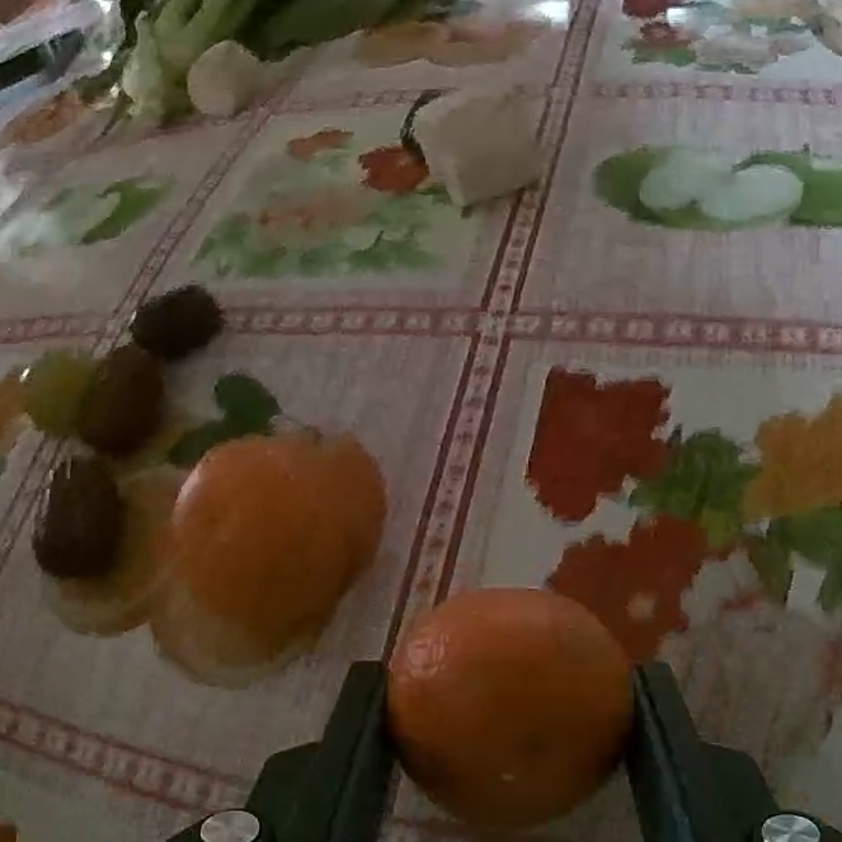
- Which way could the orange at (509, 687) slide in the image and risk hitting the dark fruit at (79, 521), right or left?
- Left
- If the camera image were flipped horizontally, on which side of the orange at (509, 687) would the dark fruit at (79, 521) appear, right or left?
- Right
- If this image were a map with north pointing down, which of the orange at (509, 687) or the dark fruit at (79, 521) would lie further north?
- The orange
